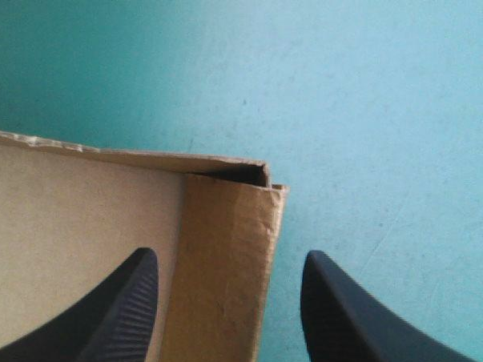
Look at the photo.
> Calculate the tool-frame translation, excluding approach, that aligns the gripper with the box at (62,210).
Left: 9.9 cm and down: 3.1 cm.
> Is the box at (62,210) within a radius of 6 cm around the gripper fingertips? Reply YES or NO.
NO.
